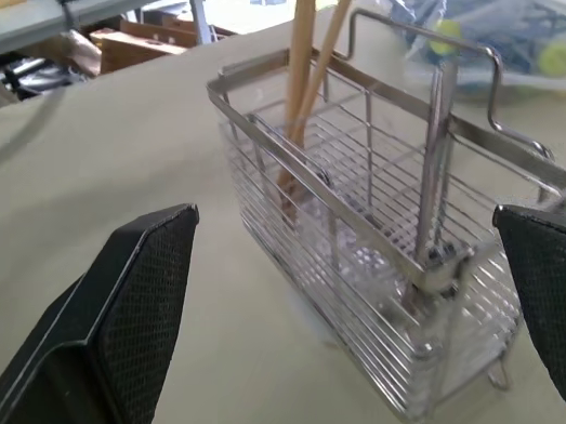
Along the viewing direction, how far away is pixel (308, 1)? Answer: 27.1 cm.
How far is pixel (270, 262) from pixel (446, 67)? Answer: 20.7 cm.
How far from pixel (308, 1) is pixel (139, 408)? Answer: 26.6 cm.
Is pixel (512, 5) nearer the camera than pixel (446, 67) is? (Y/N) Answer: N.
Report the depth value at pixel (270, 262). Answer: 34.1 cm.
does pixel (543, 52) exceed 20 cm in distance from the camera
(Y/N) Answer: Y.
Tell me the distance from the camera to pixel (528, 61). Answer: 44.9 cm.
